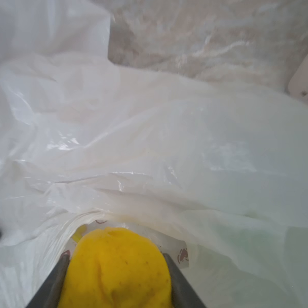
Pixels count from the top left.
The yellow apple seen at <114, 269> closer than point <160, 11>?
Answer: yes
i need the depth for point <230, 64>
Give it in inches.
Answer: 11.8 inches
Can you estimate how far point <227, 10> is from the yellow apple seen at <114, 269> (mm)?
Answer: 400 millimetres
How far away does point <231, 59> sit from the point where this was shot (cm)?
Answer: 30.4 centimetres
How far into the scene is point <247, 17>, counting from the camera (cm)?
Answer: 32.9 centimetres
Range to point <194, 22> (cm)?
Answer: 32.1 centimetres
